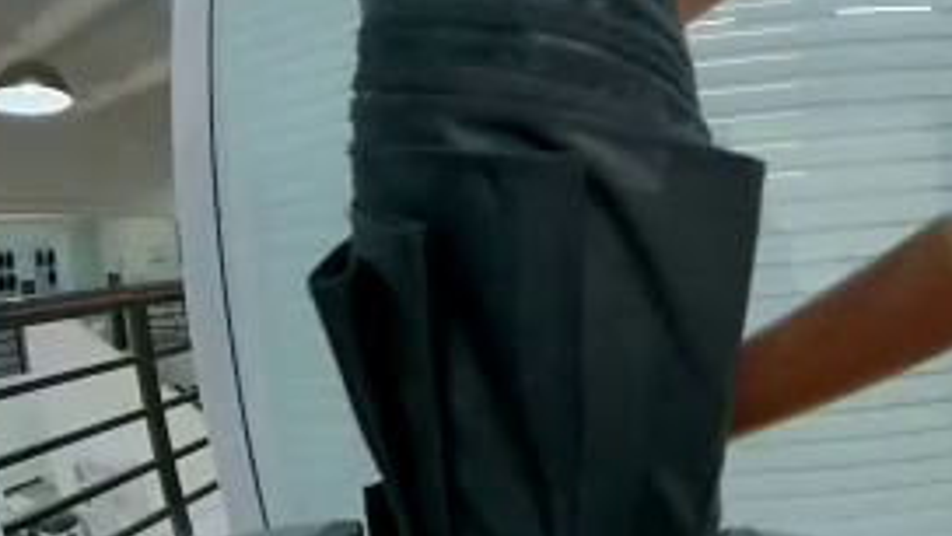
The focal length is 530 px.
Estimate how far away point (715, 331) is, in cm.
8.0
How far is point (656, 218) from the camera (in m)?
0.07
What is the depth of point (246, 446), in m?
0.46
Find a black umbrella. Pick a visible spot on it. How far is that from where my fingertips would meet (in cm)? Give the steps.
Where the fingertips would meet: pixel (487, 526), depth ≈ 10.7 cm
Black umbrella: pixel (530, 306), depth ≈ 7.1 cm
Ahead = object depth - fingertip depth = 7.1 - 10.7 = -3.6 cm
Right of the fingertips ≈ 0.8 cm
Down from the fingertips ≈ -4.9 cm
Total distance = √(ahead² + right² + down²) = √((-3.6)² + 0.8² + (-4.9)²) = 6.1 cm
